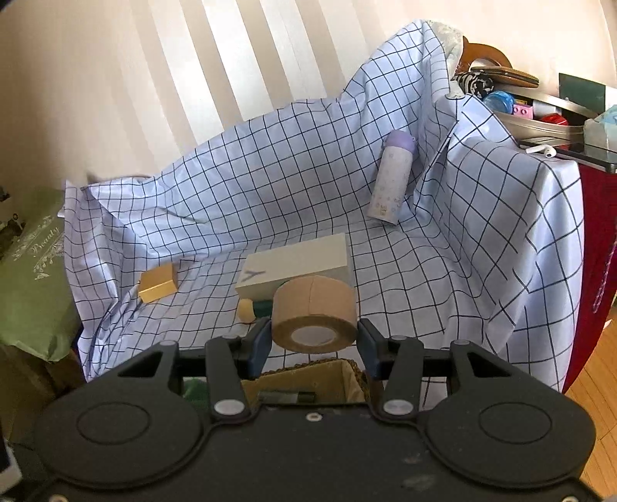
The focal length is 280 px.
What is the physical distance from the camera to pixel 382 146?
0.543 meters

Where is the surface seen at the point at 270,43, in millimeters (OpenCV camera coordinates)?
(-99, -466, 506)

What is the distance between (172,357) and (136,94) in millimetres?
726

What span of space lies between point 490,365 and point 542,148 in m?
0.284

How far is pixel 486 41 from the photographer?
48.5cm

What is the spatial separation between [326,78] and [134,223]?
55.1 cm

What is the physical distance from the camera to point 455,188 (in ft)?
1.158

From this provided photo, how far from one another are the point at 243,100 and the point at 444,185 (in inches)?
18.30

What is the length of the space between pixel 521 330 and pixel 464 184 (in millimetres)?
196

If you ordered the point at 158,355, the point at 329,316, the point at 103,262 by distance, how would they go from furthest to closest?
the point at 103,262 > the point at 329,316 > the point at 158,355

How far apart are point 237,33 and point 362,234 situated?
52.6 cm

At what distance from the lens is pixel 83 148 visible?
22.00 inches

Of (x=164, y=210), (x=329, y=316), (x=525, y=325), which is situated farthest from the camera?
(x=164, y=210)

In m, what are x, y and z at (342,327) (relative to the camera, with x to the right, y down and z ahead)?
(0.011, 0.031, 0.121)

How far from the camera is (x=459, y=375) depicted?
0.066 m

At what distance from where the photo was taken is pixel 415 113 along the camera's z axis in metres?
0.528

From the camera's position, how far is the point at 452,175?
1.156 ft

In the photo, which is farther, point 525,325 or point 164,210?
point 164,210

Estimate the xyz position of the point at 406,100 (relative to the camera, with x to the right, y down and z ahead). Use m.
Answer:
(0.188, -0.318, 0.516)

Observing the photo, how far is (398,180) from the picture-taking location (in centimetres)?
50.2

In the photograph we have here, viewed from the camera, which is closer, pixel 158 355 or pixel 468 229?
pixel 158 355

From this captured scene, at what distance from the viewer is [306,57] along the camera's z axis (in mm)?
531
